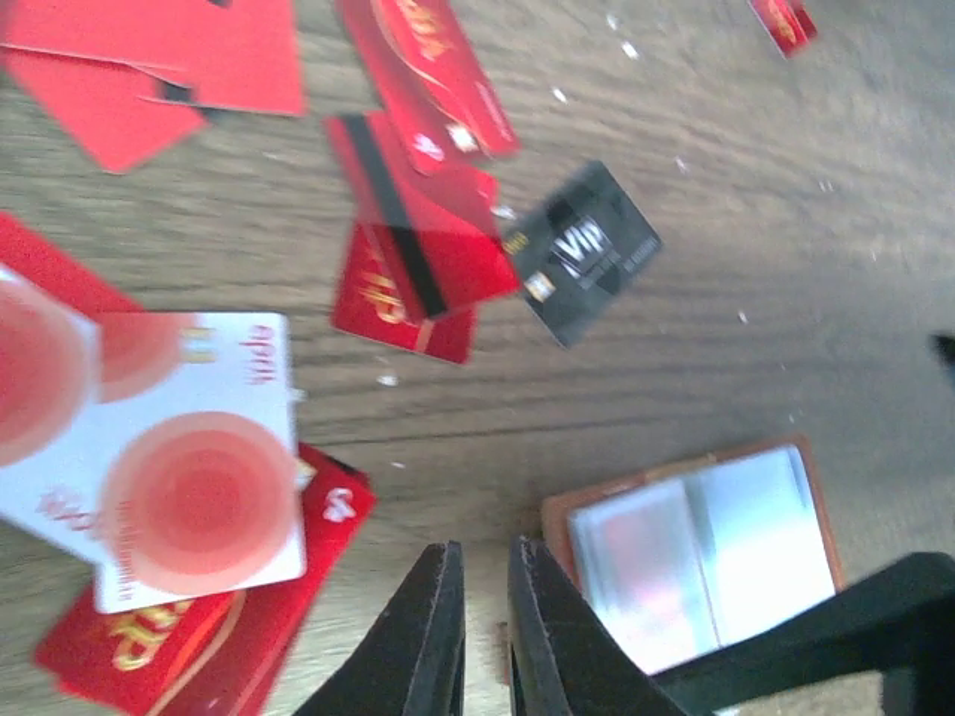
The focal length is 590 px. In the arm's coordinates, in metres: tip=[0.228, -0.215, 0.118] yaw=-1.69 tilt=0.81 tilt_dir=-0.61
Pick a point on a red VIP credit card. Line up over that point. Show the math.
Red VIP credit card: pixel (791, 36)
Where the gripper would land: (339, 549)
Error right in the picture ≈ 0.278 m
Error up in the picture ≈ 0.313 m
Picture right, in the arm's axes = (cos(yaw), sin(yaw)) = (cos(-1.69), sin(-1.69)) = (-0.119, -0.993)
Picture up, in the arm's axes = (-sin(yaw), cos(yaw)) = (0.993, -0.119)
Move = error right × picture right + error up × picture up = 0.278 × (-0.119, -0.993) + 0.313 × (0.993, -0.119) = (0.278, -0.313) m
Target = tip + move = (0.228, -0.215) + (0.278, -0.313) = (0.506, -0.528) m
Length of the move = √(0.278² + (-0.313)²) = 0.419 m
Lined up before the move (within 0.02 m)? 0.419 ≥ 0.02, so no
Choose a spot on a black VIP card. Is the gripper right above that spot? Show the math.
Black VIP card: pixel (578, 246)
Where the gripper would land: (339, 549)
Error right in the picture ≈ 0.100 m
Error up in the picture ≈ 0.127 m
Picture right, in the arm's axes = (cos(yaw), sin(yaw)) = (cos(-1.69), sin(-1.69)) = (-0.119, -0.993)
Picture up, in the arm's axes = (-sin(yaw), cos(yaw)) = (0.993, -0.119)
Move = error right × picture right + error up × picture up = 0.100 × (-0.119, -0.993) + 0.127 × (0.993, -0.119) = (0.114, -0.114) m
Target = tip + move = (0.228, -0.215) + (0.114, -0.114) = (0.342, -0.329) m
Length of the move = √(0.114² + (-0.114)²) = 0.161 m
Lined up (within 0.02 m)? 0.161 ≥ 0.02, so no
